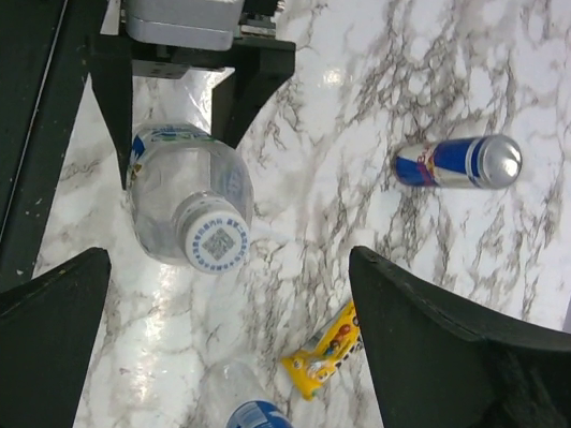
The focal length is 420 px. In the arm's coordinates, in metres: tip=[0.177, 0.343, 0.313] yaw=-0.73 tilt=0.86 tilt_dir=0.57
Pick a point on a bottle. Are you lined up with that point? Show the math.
Bottle: at (192, 191)
Where the gripper would land if it went straight down: (210, 246)
Gap right in the picture ≈ -0.001 m
Gap up in the picture ≈ 0.022 m
Picture right, in the arm's axes = (cos(yaw), sin(yaw)) = (cos(-0.73), sin(-0.73)) = (0.745, -0.667)
Picture up, in the arm's axes = (-sin(yaw), cos(yaw)) = (0.667, 0.745)
Move = gap right × picture right + gap up × picture up = -0.001 × (0.745, -0.667) + 0.022 × (0.667, 0.745) = (0.014, 0.017) m
New position = tip + move = (0.177, 0.343) + (0.014, 0.017) = (0.191, 0.360) m
Length of the move = √(0.014² + 0.017²) = 0.022 m
Lined up (within 0.02 m)? 0.022 ≥ 0.02, so no
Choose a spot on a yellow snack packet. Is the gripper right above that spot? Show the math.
Yellow snack packet: at (309, 366)
Where the gripper would land if it went straight down: (210, 246)
Gap right in the picture ≈ 0.158 m
Gap up in the picture ≈ -0.174 m
Picture right, in the arm's axes = (cos(yaw), sin(yaw)) = (cos(-0.73), sin(-0.73)) = (0.745, -0.667)
Picture up, in the arm's axes = (-sin(yaw), cos(yaw)) = (0.667, 0.745)
Move = gap right × picture right + gap up × picture up = 0.158 × (0.745, -0.667) + (-0.174) × (0.667, 0.745) = (0.002, -0.235) m
New position = tip + move = (0.177, 0.343) + (0.002, -0.235) = (0.179, 0.108) m
Length of the move = √(0.002² + (-0.235)²) = 0.235 m
Lined up (within 0.02 m)? 0.235 ≥ 0.02, so no
